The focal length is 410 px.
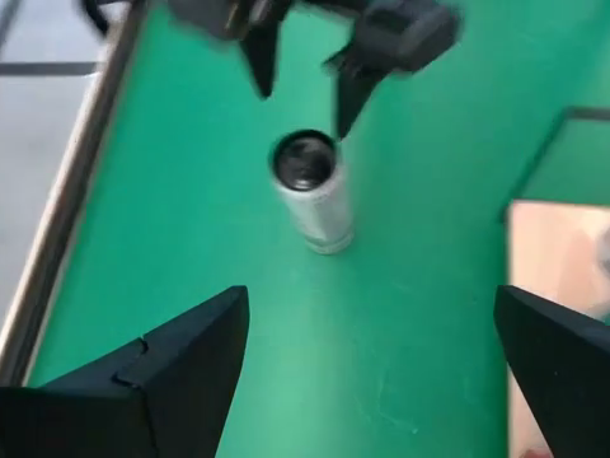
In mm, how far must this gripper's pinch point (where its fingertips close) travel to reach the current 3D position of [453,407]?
318

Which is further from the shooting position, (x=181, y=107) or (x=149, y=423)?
(x=181, y=107)

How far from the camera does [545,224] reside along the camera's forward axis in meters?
0.377

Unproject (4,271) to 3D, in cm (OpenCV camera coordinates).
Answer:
(-99.8, 14.2, 143.1)

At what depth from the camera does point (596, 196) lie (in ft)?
1.394

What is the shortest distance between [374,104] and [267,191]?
0.173m

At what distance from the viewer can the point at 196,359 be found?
0.252 ft

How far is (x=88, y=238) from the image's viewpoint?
0.502 metres

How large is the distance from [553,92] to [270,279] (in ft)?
1.340

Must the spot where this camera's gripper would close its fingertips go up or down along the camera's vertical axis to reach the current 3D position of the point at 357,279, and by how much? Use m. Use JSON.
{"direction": "down", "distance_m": 0.033}

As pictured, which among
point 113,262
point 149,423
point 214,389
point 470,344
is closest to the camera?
point 149,423

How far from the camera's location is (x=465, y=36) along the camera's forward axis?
53.2cm

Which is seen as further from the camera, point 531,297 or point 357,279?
point 357,279

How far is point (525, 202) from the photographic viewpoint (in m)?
0.389

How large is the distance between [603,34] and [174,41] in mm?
581

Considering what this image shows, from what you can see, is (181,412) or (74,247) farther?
(74,247)

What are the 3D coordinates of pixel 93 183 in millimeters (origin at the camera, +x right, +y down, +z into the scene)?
(-263, -56, 531)

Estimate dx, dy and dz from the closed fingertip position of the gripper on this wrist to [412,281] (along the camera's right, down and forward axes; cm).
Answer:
(9.4, 3.5, 31.2)

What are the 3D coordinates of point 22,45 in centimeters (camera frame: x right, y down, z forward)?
(-122.3, -79.7, 186.8)

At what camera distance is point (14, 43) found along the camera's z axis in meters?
1.879

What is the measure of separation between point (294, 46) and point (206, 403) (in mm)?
565

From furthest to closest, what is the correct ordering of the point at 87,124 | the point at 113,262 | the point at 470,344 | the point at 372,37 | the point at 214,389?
1. the point at 87,124
2. the point at 113,262
3. the point at 470,344
4. the point at 372,37
5. the point at 214,389

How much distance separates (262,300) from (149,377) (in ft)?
1.243

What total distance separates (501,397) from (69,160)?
560mm

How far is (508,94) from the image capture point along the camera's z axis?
490 mm

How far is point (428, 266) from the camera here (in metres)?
0.424

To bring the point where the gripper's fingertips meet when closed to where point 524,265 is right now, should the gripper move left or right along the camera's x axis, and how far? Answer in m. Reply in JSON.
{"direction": "right", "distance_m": 0.185}
